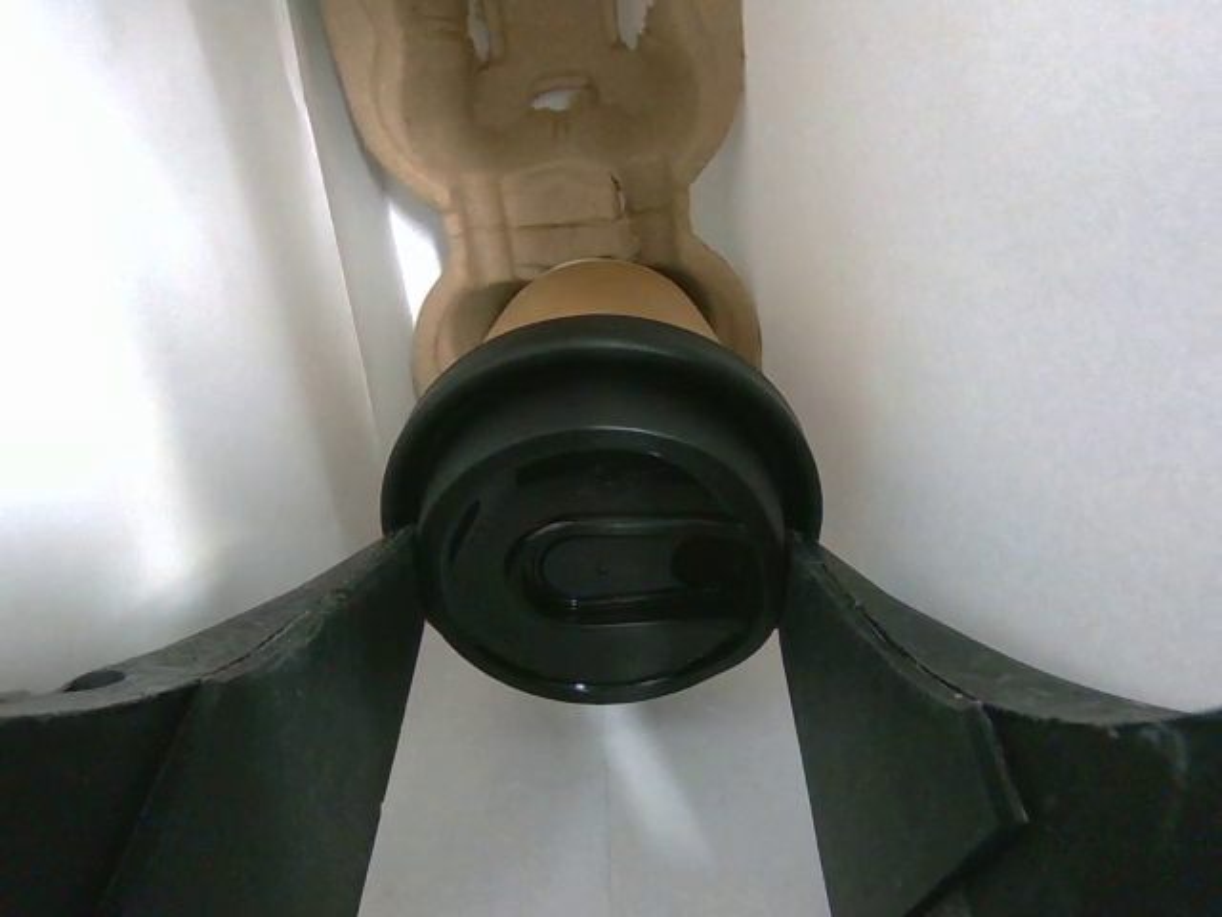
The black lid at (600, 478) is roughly 7.6 centimetres across.
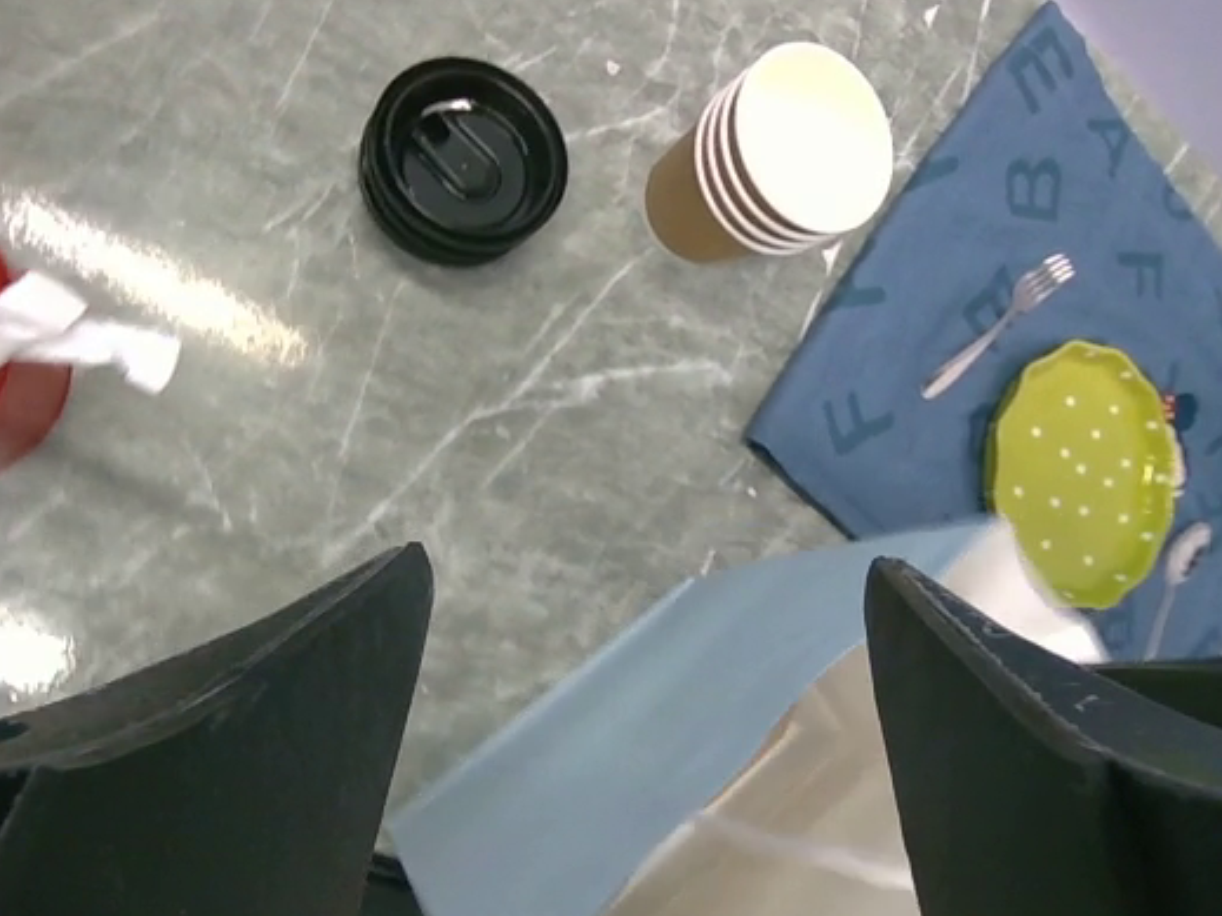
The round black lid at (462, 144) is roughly 9.4 centimetres across.
